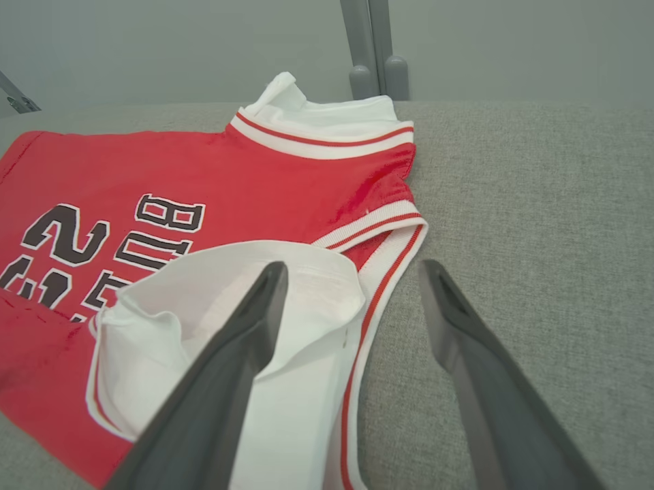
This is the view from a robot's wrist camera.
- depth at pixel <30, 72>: 81.2 centimetres
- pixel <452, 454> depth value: 12.9 centimetres
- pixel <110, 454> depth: 15.4 centimetres
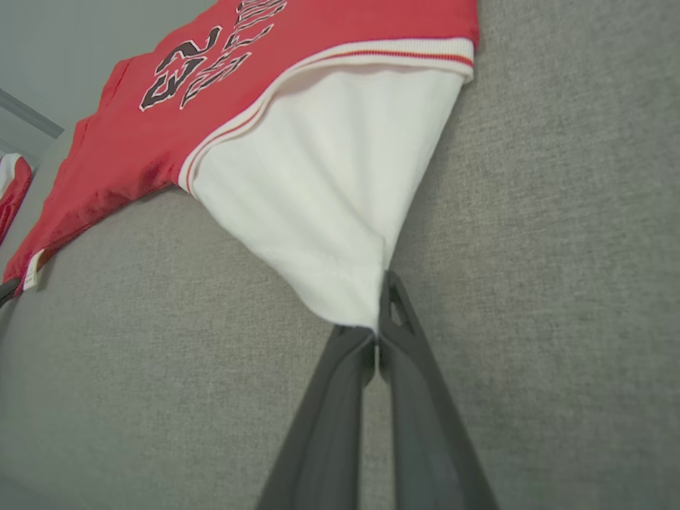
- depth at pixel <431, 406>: 6.1 centimetres
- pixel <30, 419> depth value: 25.2 centimetres
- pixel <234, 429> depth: 14.3 centimetres
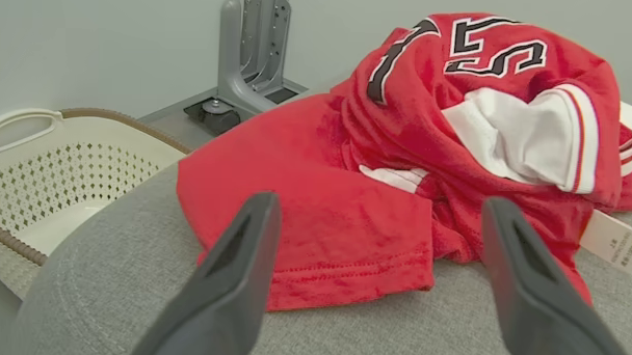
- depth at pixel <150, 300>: 24.9 centimetres
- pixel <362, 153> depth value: 30.1 centimetres
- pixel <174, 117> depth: 101.1 centimetres
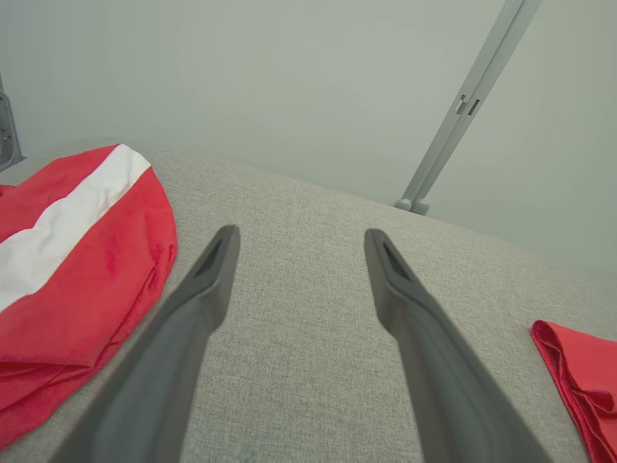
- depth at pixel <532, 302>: 35.1 centimetres
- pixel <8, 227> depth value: 19.4 centimetres
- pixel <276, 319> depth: 23.6 centimetres
